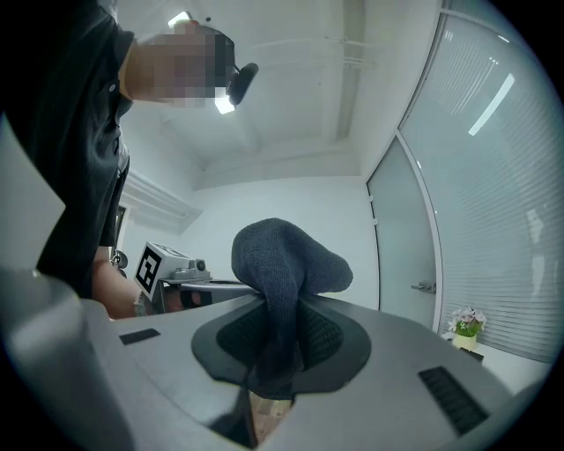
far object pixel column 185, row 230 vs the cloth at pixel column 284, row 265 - pixel column 185, row 230
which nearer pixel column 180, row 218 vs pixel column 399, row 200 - pixel column 399, row 200
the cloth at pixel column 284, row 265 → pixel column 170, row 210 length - 2.8 m
